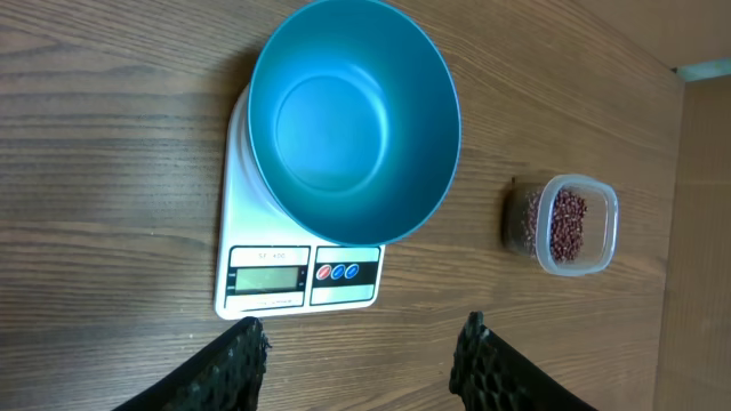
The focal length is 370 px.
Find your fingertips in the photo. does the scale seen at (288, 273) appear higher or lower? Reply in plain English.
The scale seen at (288, 273) is higher in the photo.
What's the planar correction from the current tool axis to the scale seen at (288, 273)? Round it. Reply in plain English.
It's 0.07 metres left and 0.12 metres down.
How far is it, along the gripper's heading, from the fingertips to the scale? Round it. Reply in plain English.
0.19 metres or so.
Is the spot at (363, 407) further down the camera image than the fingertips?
Yes.
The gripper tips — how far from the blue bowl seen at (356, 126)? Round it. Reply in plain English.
I'd put it at 0.24 metres.
